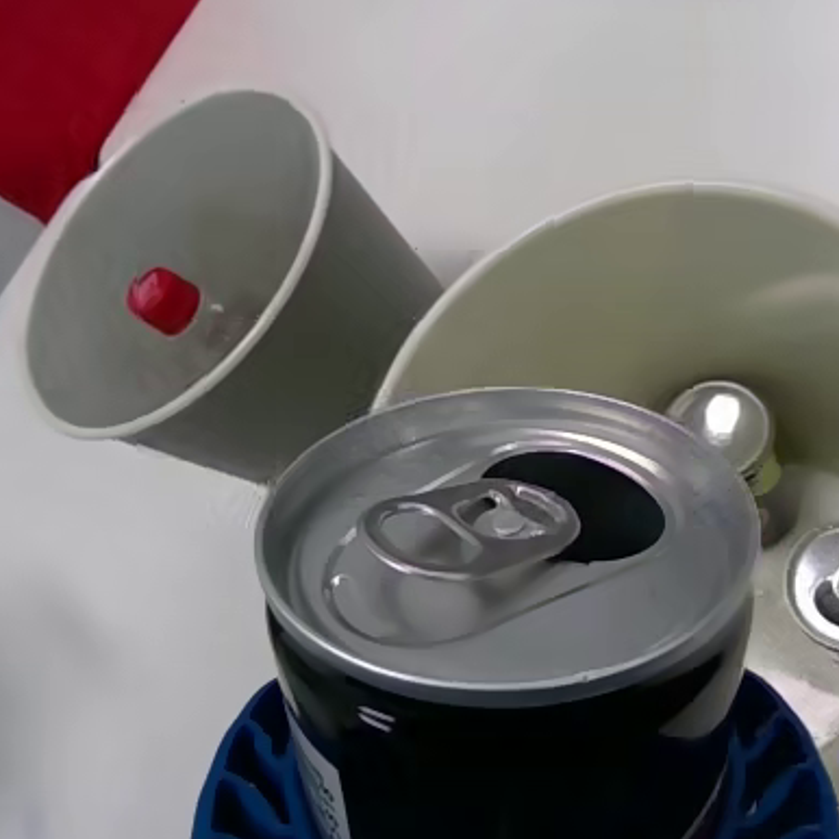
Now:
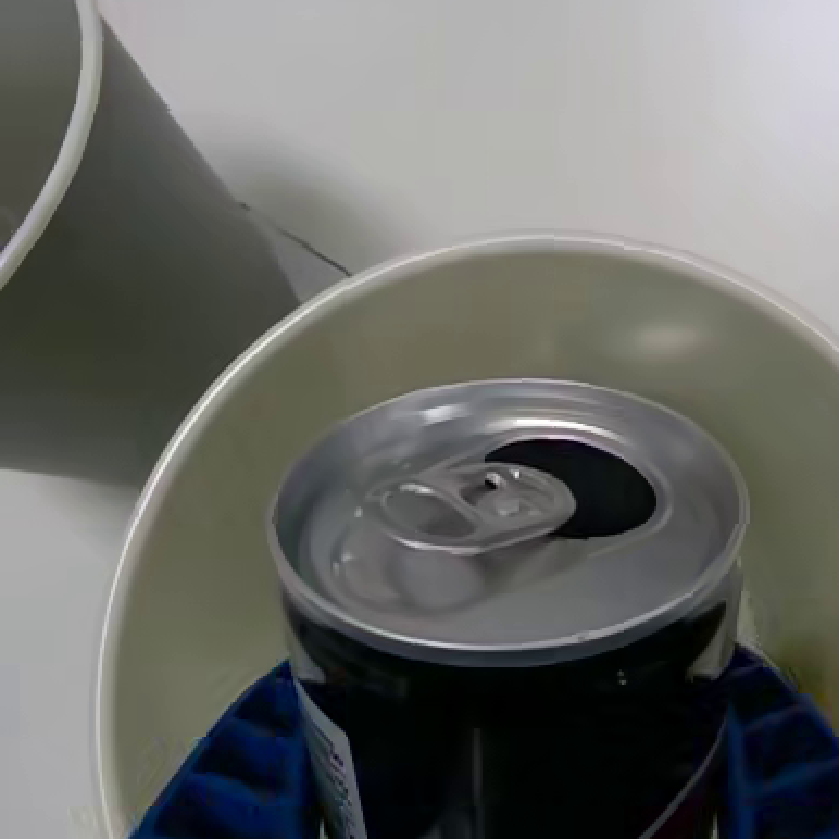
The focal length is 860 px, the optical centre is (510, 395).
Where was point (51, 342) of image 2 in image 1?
[311, 359]
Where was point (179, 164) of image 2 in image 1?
[387, 239]
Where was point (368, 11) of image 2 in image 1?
[527, 131]
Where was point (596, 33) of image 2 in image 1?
[709, 101]
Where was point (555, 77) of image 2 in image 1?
[680, 142]
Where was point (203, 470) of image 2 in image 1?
[409, 397]
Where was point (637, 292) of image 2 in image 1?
[692, 220]
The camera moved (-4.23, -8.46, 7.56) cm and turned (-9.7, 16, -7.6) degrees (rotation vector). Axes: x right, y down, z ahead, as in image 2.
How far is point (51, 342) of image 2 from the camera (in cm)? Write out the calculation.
In image 1: (311, 359)
Lens distortion: small
Without the rotation = (311, 359) rotated by (9.7, -16, 7.6) degrees = (42, 150)
Shift in y = 150 - 342 = -192 px
Pixels from centre = 150 - 395 = -245 px
Depth = (focal length × move down - pixels from centre × move ahead) / shift = (860 × (-8.46) - (-245) × 7.56) / (-192) = (-7275.6 - (-1852.2)) / (-192) = -5423.4 / (-192) = 28.2 cm
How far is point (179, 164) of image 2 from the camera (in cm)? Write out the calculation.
In image 1: (387, 239)
Lens distortion: small
Without the rotation = (387, 239) rotated by (9.7, -16, 7.6) degrees = (147, 27)
Shift in y = 27 - 164 = -137 px
Pixels from centre = 27 - 395 = -368 px
Depth = (focal length × move down - pixels from centre × move ahead) / shift = (860 × (-8.46) - (-368) × 7.56) / (-137) = (-7275.6 - (-2782.08)) / (-137) = -4493.52 / (-137) = 32.8 cm
